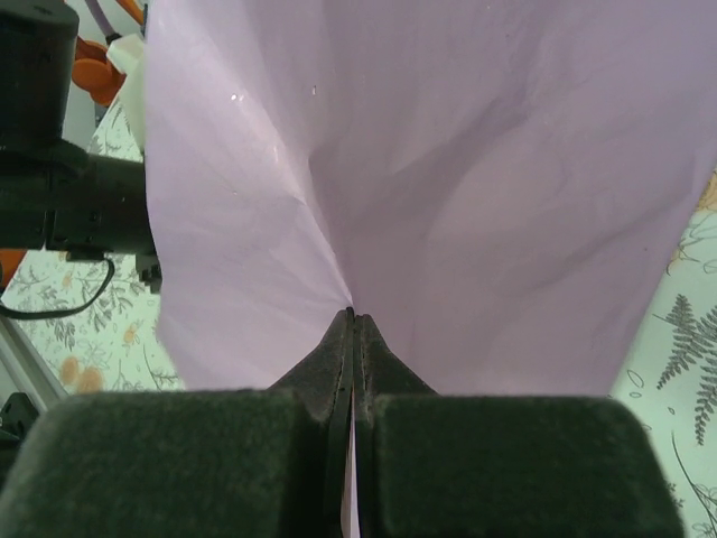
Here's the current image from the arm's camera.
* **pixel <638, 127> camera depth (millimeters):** 239
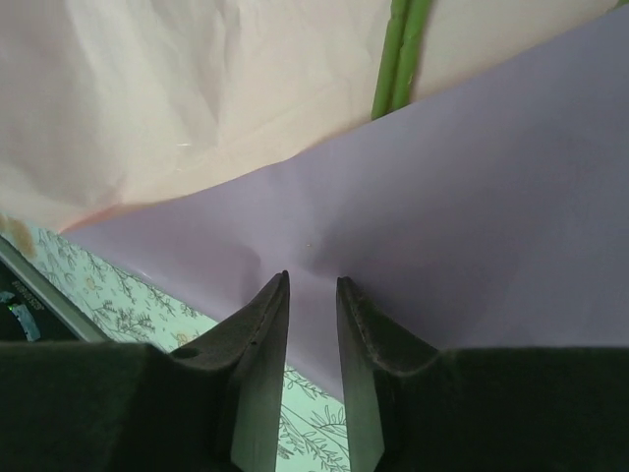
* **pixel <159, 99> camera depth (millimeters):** 180
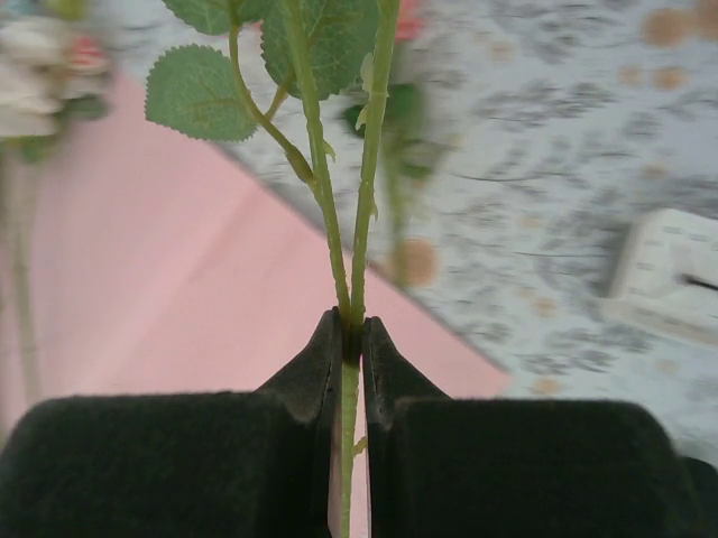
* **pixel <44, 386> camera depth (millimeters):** 389
